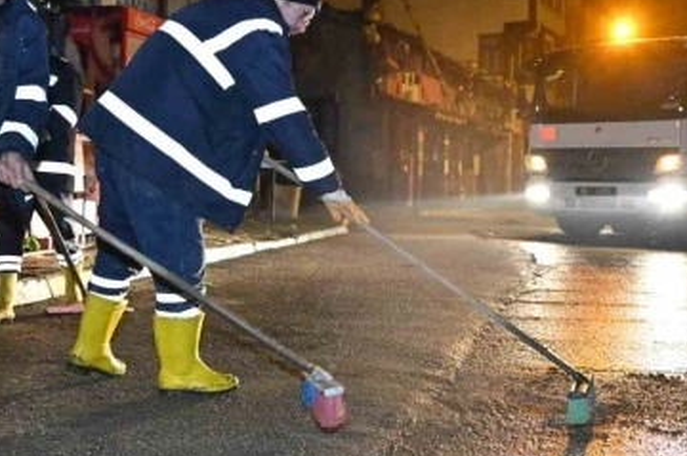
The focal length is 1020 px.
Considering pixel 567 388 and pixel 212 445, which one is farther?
pixel 567 388

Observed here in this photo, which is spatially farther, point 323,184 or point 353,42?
point 353,42

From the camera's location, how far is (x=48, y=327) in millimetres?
6220

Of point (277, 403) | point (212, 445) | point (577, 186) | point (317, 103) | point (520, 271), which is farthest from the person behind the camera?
point (317, 103)

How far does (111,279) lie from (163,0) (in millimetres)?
10962

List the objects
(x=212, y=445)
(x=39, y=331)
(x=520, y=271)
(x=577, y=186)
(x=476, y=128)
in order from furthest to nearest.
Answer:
(x=476, y=128), (x=577, y=186), (x=520, y=271), (x=39, y=331), (x=212, y=445)

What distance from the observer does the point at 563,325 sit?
667 cm

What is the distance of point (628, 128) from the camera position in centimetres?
1403

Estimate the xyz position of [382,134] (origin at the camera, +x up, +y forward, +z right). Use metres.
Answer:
(2.55, 27.83, 1.07)

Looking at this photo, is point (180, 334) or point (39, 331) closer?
point (180, 334)

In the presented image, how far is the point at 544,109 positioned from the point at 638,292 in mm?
6877

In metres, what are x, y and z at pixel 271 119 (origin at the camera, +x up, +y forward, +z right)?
(0.44, 4.15, -0.29)

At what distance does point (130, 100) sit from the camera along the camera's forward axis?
4317mm

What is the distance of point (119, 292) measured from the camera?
4.73 metres

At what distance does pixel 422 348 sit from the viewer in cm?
573

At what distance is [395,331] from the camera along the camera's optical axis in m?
6.31

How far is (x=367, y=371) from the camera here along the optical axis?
16.6ft

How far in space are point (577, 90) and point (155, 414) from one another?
11.7 meters

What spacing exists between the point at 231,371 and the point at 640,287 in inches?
202

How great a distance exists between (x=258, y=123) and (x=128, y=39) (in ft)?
23.6

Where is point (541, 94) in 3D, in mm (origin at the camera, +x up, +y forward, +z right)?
(1979, 15112, 2923)

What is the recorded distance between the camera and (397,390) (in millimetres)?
4640

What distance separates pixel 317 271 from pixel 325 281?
2.68 ft
